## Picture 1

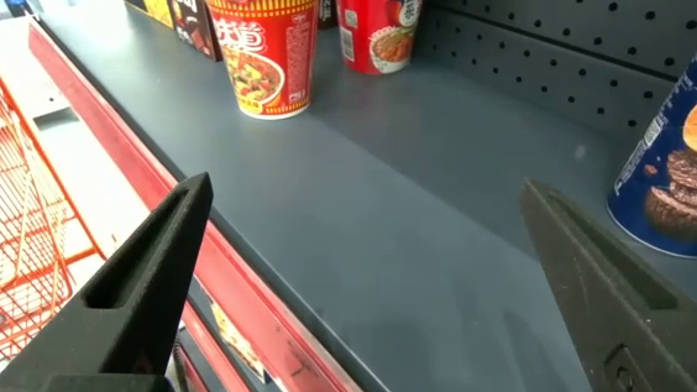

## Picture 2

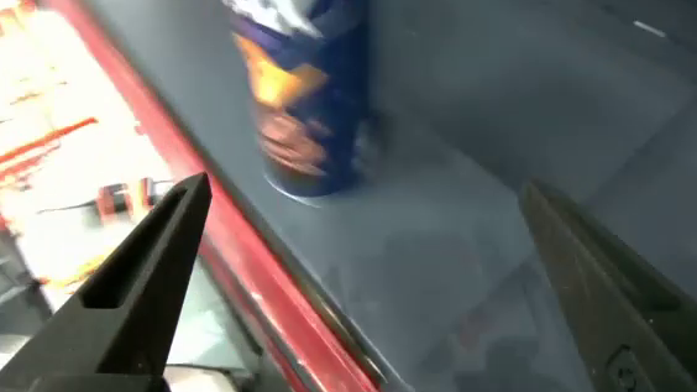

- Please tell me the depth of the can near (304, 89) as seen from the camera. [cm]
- 18.4 centimeters.
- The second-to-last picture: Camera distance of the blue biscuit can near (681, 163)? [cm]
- 22.8 centimeters.
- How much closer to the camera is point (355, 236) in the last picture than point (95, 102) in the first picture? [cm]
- 15.6 centimeters.
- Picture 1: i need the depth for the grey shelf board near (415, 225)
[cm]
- 27.3 centimeters.
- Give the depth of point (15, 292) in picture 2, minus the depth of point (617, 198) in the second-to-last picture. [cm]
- 6.0 centimeters.
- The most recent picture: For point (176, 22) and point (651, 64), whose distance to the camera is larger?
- Point (176, 22).
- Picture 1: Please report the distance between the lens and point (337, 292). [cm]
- 23.7 centimeters.
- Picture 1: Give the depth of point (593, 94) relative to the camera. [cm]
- 35.8 centimeters.
